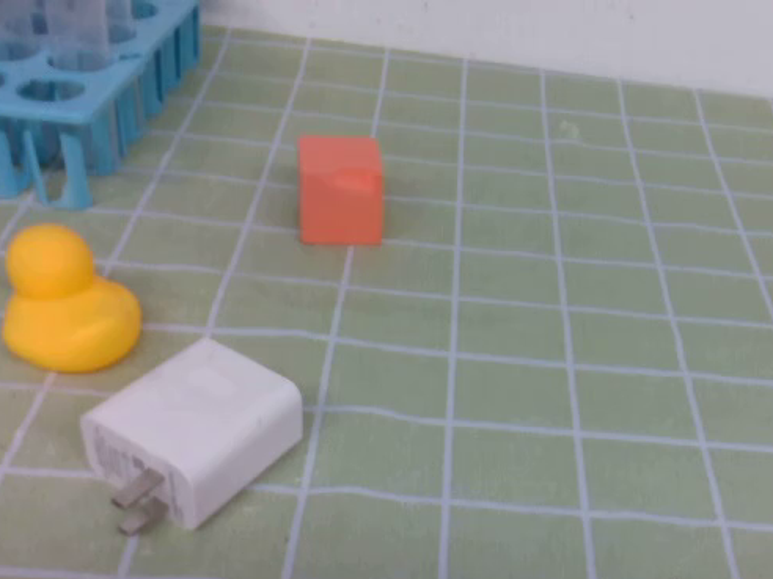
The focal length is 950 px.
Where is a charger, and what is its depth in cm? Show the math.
Location: (192, 432)
Edges: (113, 488), (283, 377)
Size in the image = sqrt((283 - 113)**2 + (488 - 377)**2) = 203 px
Actual size ~ 6.6 cm
Depth = focal length * actual size / size in the image = 950 * 6.6 / 203 = 30.9 cm
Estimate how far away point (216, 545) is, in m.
0.30
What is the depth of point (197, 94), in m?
0.54
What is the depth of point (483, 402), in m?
0.37
